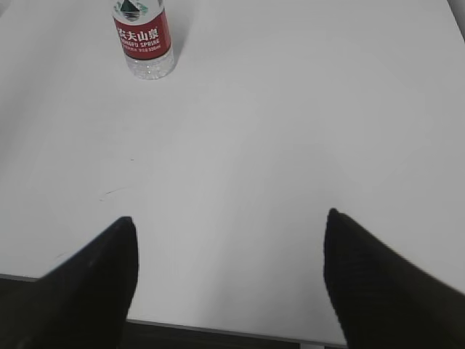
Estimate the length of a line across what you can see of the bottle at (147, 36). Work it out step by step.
True size ≈ 6.2 cm
Edges: (121, 42), (169, 32)
Apparent size = √((169 - 121)² + (42 - 32)²) = 49 px
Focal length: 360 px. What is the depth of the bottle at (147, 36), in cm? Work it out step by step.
Depth = focal length × true size / apparent size = 360 × 6.2 / 49 = 45.6 cm
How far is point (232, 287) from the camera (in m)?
0.326
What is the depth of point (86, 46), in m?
0.532
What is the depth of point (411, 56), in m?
0.515
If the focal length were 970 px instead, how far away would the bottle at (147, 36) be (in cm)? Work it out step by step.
Depth = focal length × true size / apparent size = 970 × 6.2 / 49 = 122.7 cm
